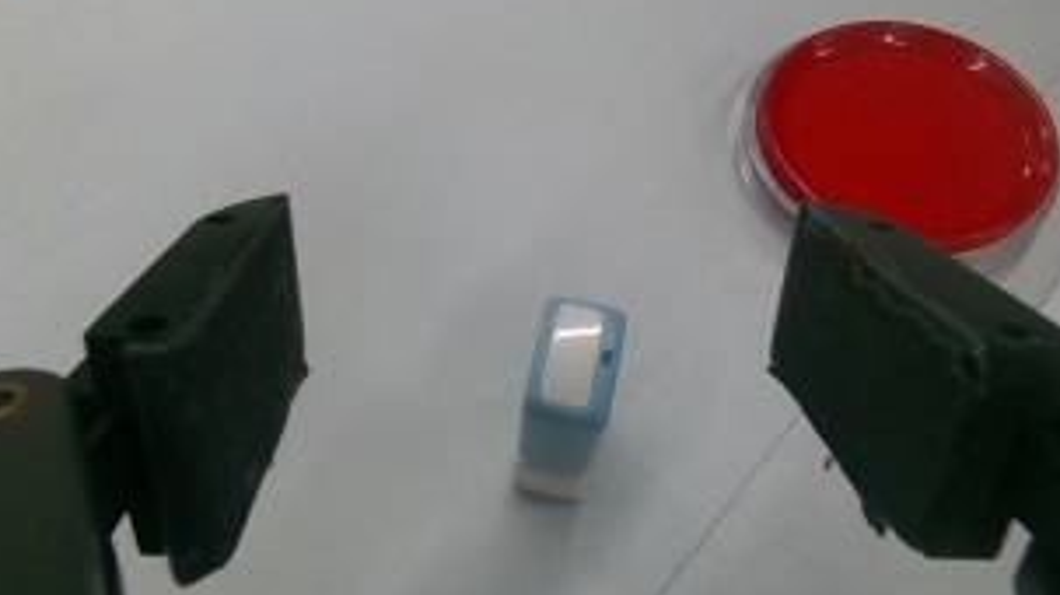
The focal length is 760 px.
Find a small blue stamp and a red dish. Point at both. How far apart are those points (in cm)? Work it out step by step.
Small blue stamp: pixel (571, 390), depth ≈ 12.6 cm
Red dish: pixel (904, 127), depth ≈ 20.1 cm
Difference in the image plane ≈ 11.5 cm
Depth difference = 20.1 - 12.6 = 7.5 cm
Distance = sqrt(difference in the image plane^2 + depth difference^2) = sqrt(11.5^2 + 7.5^2) = 13.7 cm
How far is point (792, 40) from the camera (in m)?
0.231
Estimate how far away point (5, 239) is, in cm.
21.4
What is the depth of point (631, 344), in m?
0.191
